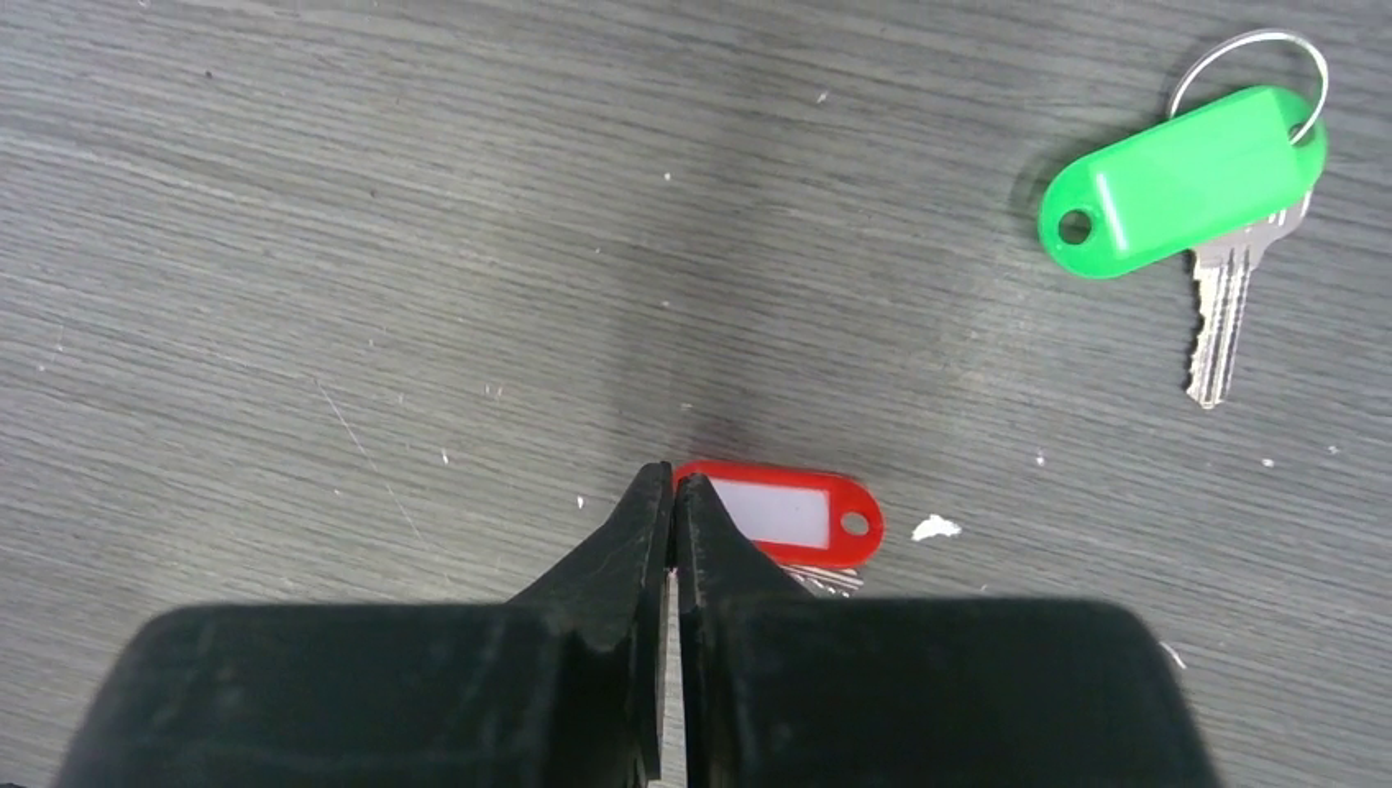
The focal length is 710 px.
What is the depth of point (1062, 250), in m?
0.126
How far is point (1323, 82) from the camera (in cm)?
12.0
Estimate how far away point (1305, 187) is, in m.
0.120
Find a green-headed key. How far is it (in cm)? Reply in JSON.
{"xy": [1210, 171], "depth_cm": 12.0}
